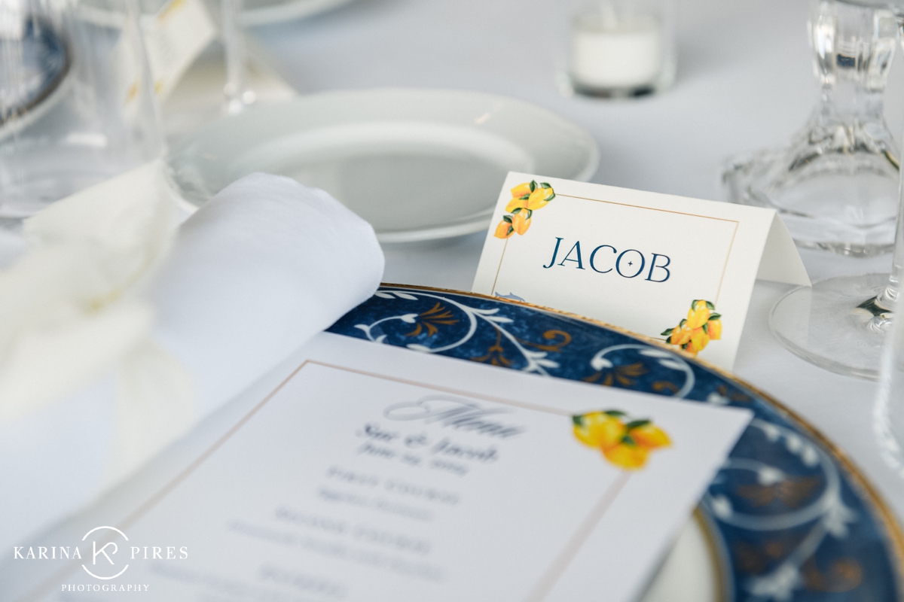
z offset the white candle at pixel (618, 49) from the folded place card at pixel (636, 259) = 22.4cm
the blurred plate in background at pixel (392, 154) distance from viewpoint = 56.6cm
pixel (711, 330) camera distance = 40.3cm
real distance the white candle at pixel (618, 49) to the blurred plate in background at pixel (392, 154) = 14.4cm
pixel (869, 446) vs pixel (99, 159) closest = pixel (869, 446)
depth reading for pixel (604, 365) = 37.9cm
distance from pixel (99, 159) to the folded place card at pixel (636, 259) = 27.4cm
